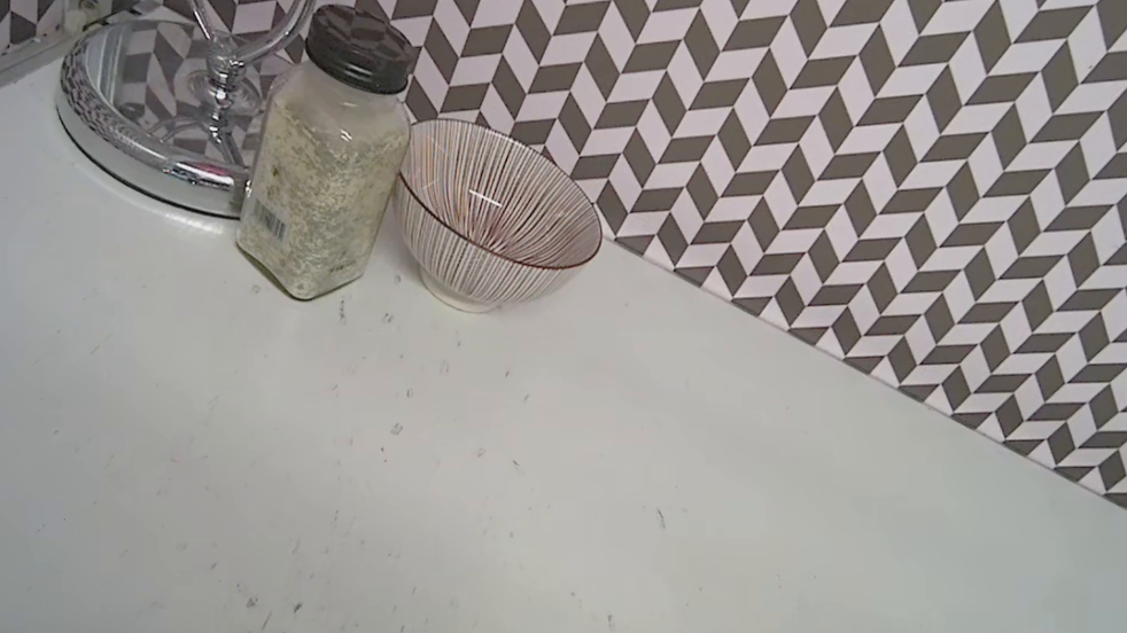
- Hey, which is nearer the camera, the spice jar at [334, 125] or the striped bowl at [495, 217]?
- the spice jar
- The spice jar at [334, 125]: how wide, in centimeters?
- approx. 5.7 centimeters
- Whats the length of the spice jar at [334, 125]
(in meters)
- approx. 0.120 meters
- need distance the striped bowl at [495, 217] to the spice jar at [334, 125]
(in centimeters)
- approx. 14.3 centimeters
